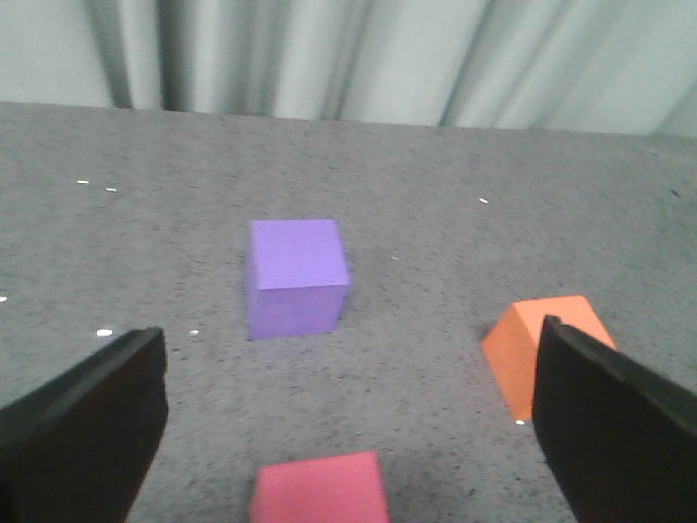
In this picture, how far from the camera is the surface at 97,307?
Options: 3.6 inches | 14.7 inches | 7.3 inches | 1.8 inches
Answer: 14.7 inches
Depth of the surface at 681,483 from the viewer?
Options: 1.2 inches | 2.6 inches
Answer: 2.6 inches
How much farther away does the surface at 353,46 sit than the surface at 514,491?
Options: 8.8 inches | 5.3 inches | 14.8 inches
Answer: 8.8 inches
